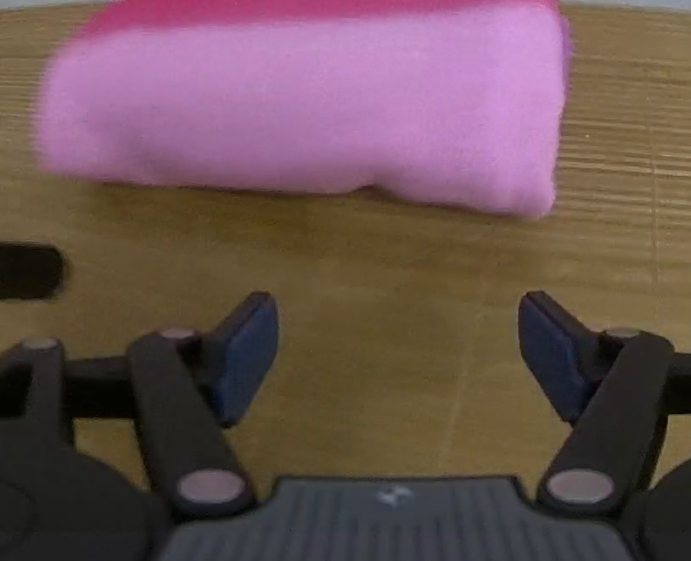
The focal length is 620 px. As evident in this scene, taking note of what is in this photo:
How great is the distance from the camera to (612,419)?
73 millimetres

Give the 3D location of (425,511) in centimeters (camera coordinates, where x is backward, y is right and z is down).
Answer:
(-6.1, 0.8, 2.4)

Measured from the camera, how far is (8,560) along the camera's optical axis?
51 millimetres

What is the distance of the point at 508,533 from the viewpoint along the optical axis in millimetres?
57

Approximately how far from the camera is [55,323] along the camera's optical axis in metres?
0.214

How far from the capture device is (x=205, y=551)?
0.182ft

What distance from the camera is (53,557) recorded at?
0.052 meters

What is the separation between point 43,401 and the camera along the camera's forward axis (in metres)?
0.076

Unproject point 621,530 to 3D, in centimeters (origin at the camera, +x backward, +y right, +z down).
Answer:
(-5.7, 2.8, 2.7)

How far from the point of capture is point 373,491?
0.064 metres

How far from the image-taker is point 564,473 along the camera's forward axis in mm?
65
